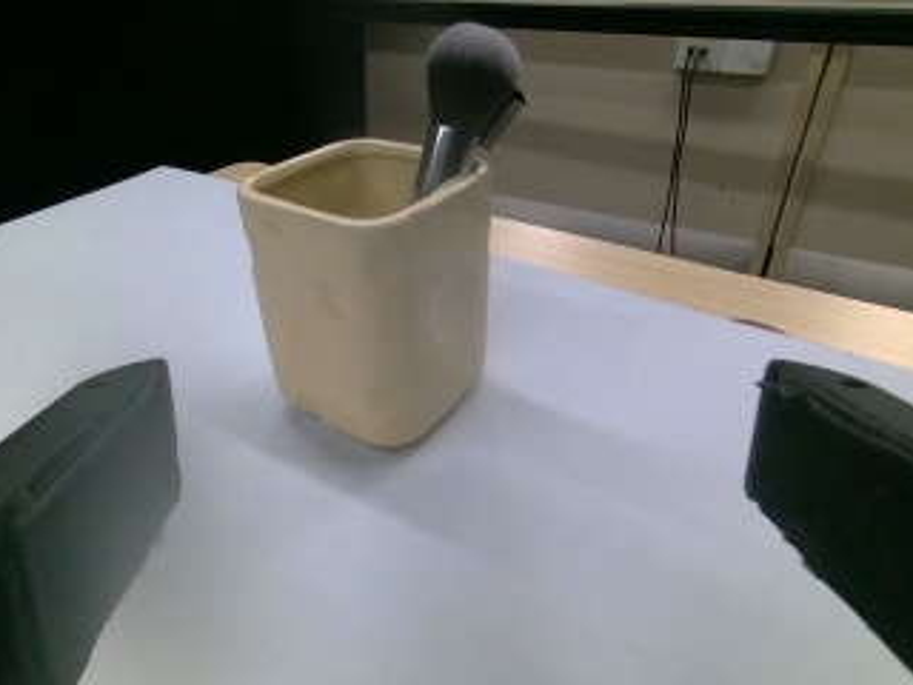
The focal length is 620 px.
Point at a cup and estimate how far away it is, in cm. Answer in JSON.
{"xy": [369, 295], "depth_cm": 22.2}
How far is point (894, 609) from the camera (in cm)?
7.1
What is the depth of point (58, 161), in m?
0.94
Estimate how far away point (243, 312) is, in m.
0.38
